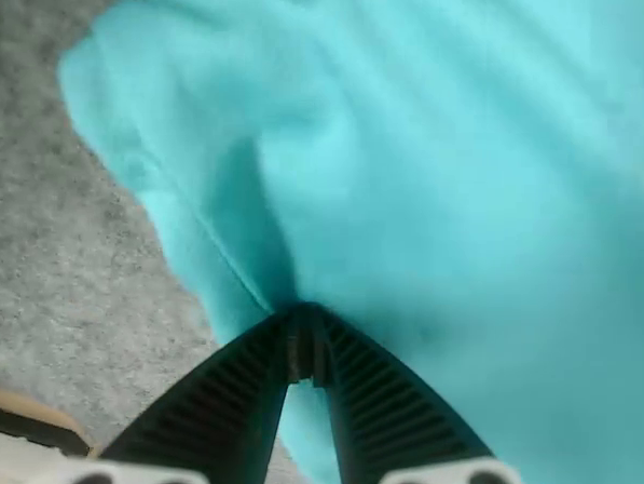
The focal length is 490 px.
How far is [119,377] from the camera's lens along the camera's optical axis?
0.584 ft

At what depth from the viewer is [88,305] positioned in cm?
15.8

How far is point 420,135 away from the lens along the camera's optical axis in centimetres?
10.2

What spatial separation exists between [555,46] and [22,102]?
12.0cm

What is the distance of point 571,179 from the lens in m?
0.102

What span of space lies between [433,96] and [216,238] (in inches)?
2.43

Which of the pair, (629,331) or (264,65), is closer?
(264,65)

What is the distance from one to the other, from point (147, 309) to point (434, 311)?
0.088m

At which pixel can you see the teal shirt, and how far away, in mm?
[471, 197], 108 mm

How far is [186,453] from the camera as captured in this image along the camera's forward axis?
0.270 ft

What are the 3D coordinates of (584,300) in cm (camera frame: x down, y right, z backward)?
(1.4, 6.4, -11.7)

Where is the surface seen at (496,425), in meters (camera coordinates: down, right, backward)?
(0.054, 0.052, -0.142)

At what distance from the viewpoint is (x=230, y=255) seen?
0.124 metres

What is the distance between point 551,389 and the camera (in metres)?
0.133

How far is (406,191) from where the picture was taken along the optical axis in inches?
4.33

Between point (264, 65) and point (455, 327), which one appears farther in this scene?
point (455, 327)

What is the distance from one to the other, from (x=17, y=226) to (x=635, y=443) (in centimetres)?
18.9

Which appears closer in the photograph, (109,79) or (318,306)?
(109,79)
